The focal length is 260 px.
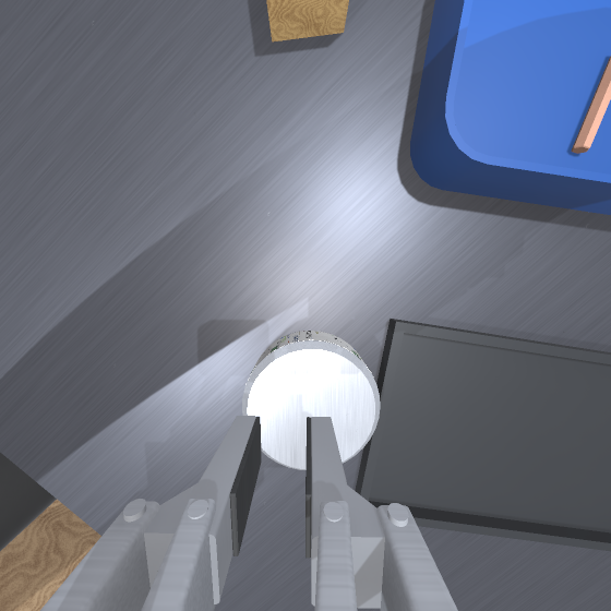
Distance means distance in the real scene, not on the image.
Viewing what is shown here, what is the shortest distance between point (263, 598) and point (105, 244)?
30.2cm

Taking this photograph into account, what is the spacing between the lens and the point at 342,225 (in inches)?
6.94

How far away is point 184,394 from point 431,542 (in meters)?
0.228

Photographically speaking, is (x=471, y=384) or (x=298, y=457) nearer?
(x=298, y=457)

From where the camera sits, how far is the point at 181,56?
16.2 centimetres

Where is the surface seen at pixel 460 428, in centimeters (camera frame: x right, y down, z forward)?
(11.5, 9.1, 19.3)

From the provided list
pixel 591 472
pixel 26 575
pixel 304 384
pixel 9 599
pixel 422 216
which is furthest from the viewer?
pixel 26 575

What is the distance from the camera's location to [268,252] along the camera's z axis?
17.8 cm

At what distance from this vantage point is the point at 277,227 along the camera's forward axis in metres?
0.176

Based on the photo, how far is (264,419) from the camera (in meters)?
0.156

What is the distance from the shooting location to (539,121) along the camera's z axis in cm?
16.6

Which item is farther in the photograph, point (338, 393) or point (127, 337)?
point (127, 337)

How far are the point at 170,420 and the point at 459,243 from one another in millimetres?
243

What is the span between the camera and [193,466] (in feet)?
0.650

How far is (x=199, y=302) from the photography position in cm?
18.2

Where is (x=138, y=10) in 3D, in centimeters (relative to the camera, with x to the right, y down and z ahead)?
(-10.2, -17.9, 15.8)

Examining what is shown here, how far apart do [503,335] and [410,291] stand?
7.6 centimetres
